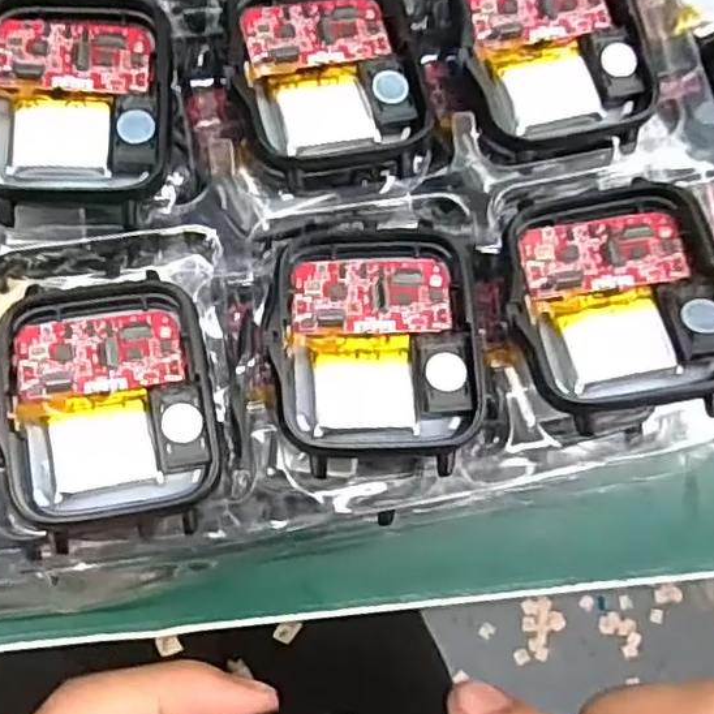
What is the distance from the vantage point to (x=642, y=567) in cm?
22.0

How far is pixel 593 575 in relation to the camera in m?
0.218

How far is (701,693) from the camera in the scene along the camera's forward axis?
0.160m

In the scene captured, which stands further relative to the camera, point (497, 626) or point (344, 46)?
point (497, 626)

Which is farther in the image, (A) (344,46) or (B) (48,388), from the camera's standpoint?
(A) (344,46)

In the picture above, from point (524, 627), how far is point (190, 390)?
0.887 meters

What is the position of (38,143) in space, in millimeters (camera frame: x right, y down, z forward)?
(-61, -40, 144)

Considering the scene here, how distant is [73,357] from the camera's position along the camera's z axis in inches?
5.52

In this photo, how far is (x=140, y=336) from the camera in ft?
0.472

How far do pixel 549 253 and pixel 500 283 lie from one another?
0.50 inches

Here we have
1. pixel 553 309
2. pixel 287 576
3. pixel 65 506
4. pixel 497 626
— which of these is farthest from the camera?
pixel 497 626

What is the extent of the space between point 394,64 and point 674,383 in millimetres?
82

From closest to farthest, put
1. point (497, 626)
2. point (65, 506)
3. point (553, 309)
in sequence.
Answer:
point (65, 506) → point (553, 309) → point (497, 626)

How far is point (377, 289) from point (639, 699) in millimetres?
97

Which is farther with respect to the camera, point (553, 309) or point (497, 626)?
point (497, 626)

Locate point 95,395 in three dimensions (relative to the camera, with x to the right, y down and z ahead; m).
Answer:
(-0.048, 0.007, 0.140)

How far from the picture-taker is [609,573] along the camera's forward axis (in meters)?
0.218

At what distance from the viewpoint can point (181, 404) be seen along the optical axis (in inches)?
5.52

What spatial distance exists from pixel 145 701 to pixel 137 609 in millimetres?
27

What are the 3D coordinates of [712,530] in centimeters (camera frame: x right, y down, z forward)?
(9.1, 4.6, 22.5)

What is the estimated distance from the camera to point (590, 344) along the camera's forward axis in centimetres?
16.1

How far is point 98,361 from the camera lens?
141 mm

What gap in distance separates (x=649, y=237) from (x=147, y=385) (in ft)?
0.332
